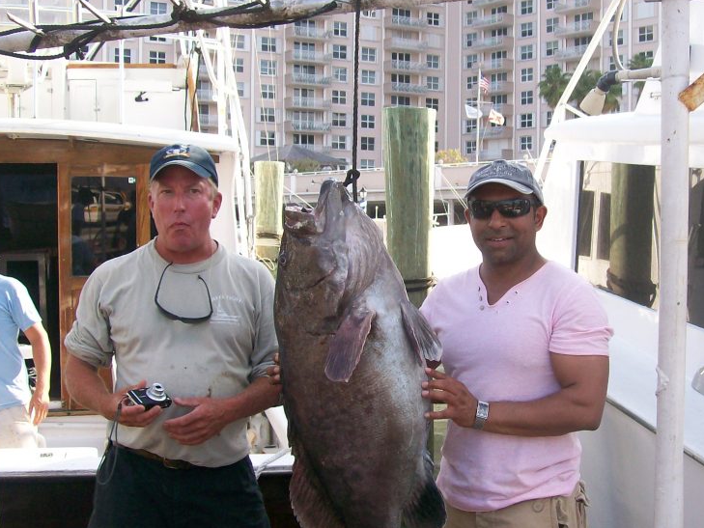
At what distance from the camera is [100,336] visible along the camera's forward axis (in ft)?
9.68

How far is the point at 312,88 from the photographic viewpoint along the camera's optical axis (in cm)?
7834

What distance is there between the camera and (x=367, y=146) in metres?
71.6

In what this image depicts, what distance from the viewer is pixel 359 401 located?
2368 mm

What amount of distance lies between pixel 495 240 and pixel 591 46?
9.81ft

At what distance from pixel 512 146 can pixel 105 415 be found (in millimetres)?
76560

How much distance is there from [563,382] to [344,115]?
248 ft

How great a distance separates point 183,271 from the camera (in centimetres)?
294

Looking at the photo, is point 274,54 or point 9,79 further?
point 274,54

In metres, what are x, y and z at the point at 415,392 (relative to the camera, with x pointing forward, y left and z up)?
(2.39, -0.19, -0.38)

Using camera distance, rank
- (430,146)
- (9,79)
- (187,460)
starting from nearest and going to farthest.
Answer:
(187,460) < (430,146) < (9,79)

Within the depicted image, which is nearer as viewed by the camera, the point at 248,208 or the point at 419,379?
the point at 419,379

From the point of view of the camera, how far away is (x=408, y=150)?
19.1ft

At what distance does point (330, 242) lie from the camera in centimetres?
239

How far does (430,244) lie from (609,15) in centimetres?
201

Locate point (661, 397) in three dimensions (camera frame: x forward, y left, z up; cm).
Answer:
(227, -88, -38)

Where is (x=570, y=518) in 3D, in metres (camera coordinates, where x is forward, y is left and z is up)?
(2.41, -0.66, -0.77)

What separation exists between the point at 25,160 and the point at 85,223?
0.68 m

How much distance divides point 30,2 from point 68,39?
11.7 feet

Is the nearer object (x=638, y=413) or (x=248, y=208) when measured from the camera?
(x=638, y=413)

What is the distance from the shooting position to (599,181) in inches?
189

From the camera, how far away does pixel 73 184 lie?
23.1 ft

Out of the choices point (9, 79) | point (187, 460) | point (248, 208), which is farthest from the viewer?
point (248, 208)
